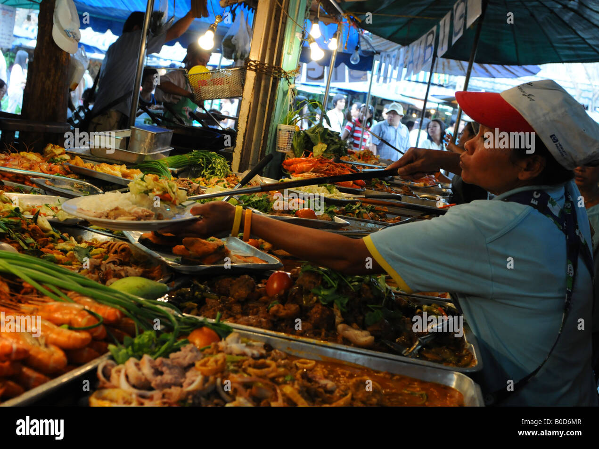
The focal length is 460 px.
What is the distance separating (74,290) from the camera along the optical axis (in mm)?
1499

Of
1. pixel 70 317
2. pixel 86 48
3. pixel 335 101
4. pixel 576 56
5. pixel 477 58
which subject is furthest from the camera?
pixel 335 101

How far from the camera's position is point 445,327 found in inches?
84.4

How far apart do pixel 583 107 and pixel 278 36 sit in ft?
13.5

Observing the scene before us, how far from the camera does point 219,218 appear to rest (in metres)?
2.14

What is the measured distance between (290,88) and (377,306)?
477cm

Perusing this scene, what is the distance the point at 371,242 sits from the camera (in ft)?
6.35

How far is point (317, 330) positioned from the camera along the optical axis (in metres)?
2.01

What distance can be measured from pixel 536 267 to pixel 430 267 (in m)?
0.43

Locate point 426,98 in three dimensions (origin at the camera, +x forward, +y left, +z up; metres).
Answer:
(11.70, -3.26, 3.23)

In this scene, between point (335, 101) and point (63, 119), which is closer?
point (63, 119)

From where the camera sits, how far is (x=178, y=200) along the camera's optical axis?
243 centimetres

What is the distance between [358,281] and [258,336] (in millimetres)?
694

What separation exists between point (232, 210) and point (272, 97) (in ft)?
12.3

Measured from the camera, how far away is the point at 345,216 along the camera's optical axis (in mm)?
4348

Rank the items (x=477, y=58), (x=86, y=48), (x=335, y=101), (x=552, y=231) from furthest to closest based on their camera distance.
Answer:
(x=335, y=101) > (x=86, y=48) > (x=477, y=58) > (x=552, y=231)

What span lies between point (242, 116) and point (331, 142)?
2562mm

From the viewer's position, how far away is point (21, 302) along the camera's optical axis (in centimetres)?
151

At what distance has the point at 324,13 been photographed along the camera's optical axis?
9.96 m

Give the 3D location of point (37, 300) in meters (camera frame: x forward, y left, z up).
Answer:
(1.48, 0.85, -0.25)

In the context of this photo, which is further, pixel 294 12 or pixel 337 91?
pixel 337 91

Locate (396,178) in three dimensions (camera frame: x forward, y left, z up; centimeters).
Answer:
(779, -165, 79)
